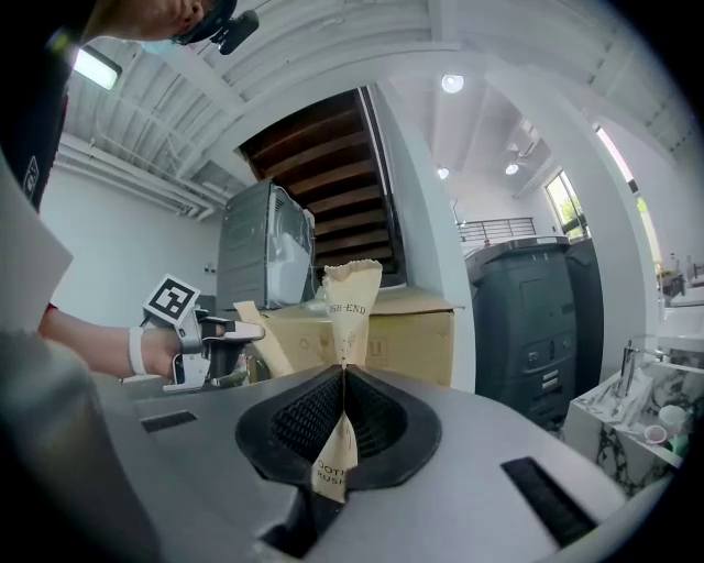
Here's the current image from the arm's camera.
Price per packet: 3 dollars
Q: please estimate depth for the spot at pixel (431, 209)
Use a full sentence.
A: The range from the camera to the spot at pixel (431, 209) is 57.6 centimetres.
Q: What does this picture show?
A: It shows a wide-angle view from a gripper pinching a paper packet, with a person, a cardboard box and dark bins around it in a bright white room.
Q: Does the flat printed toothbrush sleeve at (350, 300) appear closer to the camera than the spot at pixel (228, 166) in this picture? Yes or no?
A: yes
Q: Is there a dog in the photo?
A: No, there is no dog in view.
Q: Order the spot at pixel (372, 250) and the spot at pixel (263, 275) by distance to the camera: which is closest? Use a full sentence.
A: Between the spot at pixel (372, 250) and the spot at pixel (263, 275), the one more in the foreground is the spot at pixel (263, 275).
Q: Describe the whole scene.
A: A black-padded gripper in the foreground holds a printed paper packet inside a white-walled room with exposed ceiling beams. On the left, a person's arm wears a second device with a square black-and-white marker. Behind are a cardboard box, a large grey appliance, the underside of a wooden staircase, and dark bins, with a cluttered marble-patterned surface on the right.
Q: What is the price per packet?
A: 3 dollars
